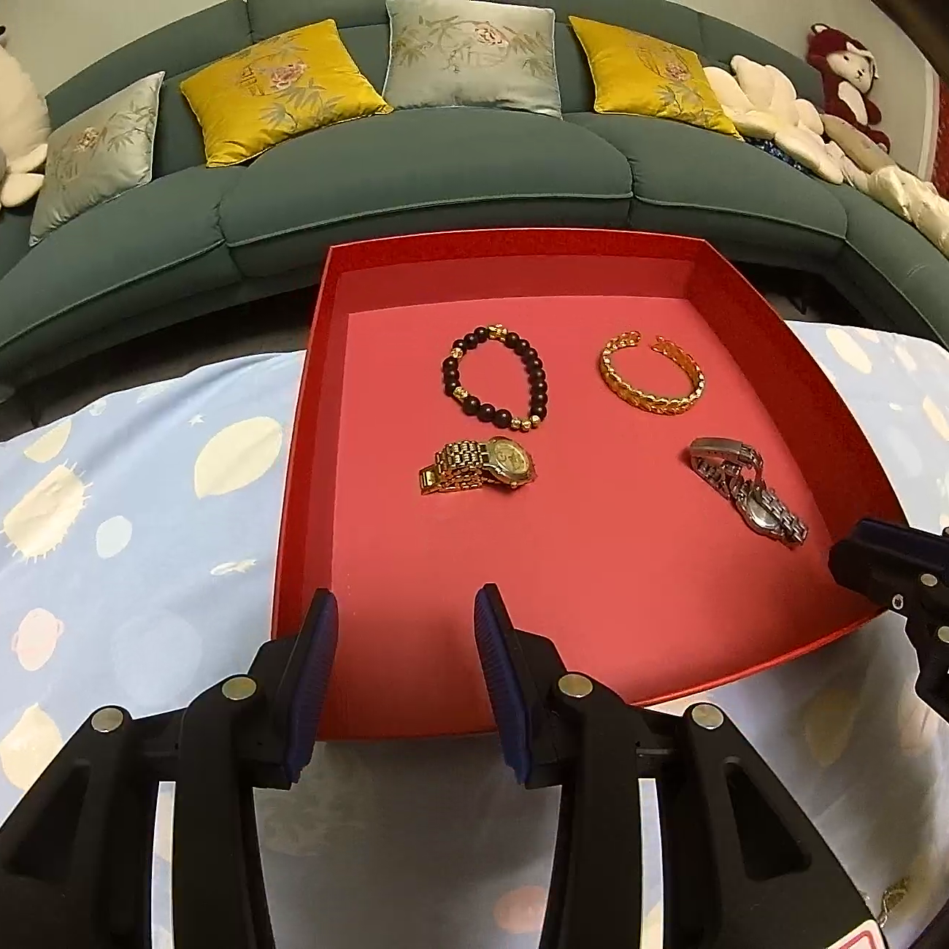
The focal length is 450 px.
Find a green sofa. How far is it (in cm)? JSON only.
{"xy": [427, 174], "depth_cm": 57.6}
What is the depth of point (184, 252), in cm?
60.8
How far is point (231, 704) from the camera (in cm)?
7.1
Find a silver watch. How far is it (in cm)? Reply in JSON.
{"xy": [748, 488], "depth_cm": 16.0}
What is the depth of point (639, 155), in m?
0.568
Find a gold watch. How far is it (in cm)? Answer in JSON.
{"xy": [478, 463], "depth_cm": 17.9}
